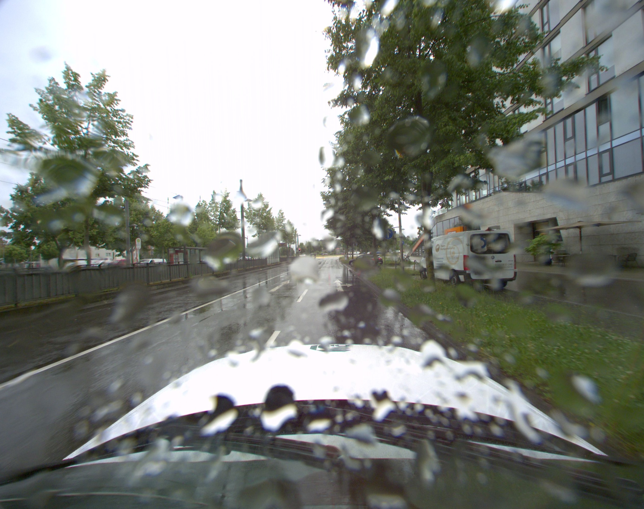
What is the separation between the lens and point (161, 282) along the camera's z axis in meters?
11.1

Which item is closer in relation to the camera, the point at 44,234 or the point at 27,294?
the point at 27,294

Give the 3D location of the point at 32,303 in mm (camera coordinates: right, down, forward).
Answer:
(-7735, 1306, 6341)

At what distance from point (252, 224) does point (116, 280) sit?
19021mm

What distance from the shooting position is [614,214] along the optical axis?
1382cm

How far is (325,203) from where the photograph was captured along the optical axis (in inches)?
734

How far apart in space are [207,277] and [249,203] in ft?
49.3

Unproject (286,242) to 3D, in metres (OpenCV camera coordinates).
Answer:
(-8.06, -2.16, 48.28)

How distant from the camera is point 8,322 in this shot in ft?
18.6

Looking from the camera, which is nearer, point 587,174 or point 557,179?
point 587,174

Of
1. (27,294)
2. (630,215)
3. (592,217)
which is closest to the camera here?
(27,294)

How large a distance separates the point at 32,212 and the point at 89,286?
28604 millimetres

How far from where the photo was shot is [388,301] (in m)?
7.88

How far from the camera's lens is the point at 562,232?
55.5 feet

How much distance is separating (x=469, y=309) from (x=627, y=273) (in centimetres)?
1289

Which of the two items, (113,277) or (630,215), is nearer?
(113,277)

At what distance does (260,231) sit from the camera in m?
28.0

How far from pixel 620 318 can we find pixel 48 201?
4371 centimetres

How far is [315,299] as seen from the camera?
859cm

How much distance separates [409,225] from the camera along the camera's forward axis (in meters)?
13.0

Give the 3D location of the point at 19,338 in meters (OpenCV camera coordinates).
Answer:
(-7.19, 1.98, 5.64)

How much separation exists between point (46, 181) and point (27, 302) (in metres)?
4.13

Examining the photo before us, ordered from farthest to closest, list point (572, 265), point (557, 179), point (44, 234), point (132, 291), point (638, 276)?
point (44, 234)
point (557, 179)
point (572, 265)
point (638, 276)
point (132, 291)
